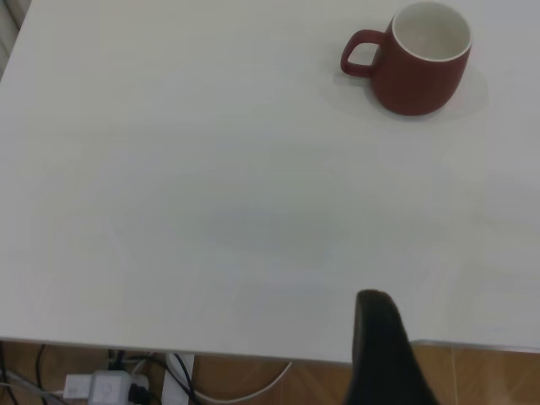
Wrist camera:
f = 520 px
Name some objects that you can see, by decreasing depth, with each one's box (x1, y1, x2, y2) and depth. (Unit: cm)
1. black cable: [109, 350, 126, 370], 115.8 cm
2. dark red mug: [341, 2, 472, 116], 49.1 cm

